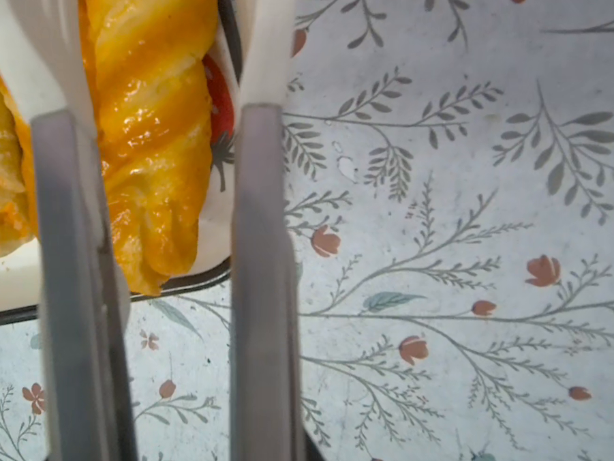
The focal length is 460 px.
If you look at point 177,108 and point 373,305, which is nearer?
point 177,108

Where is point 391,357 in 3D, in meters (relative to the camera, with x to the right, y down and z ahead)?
(0.033, 0.050, 0.222)

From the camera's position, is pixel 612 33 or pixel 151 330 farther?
pixel 151 330

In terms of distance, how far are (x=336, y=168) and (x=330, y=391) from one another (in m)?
0.097

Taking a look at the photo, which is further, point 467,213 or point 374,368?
point 374,368

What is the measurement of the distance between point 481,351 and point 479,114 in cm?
9.1

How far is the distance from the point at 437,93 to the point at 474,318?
0.087 m

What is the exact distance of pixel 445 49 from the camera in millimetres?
186

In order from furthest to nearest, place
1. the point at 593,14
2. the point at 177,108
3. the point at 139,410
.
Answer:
1. the point at 139,410
2. the point at 593,14
3. the point at 177,108

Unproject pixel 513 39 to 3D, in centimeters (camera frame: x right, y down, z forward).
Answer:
(7.2, -6.6, 18.5)

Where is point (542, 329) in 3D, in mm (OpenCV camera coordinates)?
(88, 34, 216)

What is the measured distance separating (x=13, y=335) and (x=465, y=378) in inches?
8.78

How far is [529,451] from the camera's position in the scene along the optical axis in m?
0.231

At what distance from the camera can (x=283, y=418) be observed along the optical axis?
0.066m

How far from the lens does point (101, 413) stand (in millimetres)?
59

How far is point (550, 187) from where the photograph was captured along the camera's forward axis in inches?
7.88

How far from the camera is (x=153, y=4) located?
14.1cm

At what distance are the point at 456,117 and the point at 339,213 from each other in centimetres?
5.6

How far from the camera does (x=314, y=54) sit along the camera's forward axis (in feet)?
0.614

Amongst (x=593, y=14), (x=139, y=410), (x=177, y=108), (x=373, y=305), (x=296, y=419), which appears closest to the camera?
(x=296, y=419)

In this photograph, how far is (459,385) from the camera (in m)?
0.224

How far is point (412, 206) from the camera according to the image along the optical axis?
0.203 metres
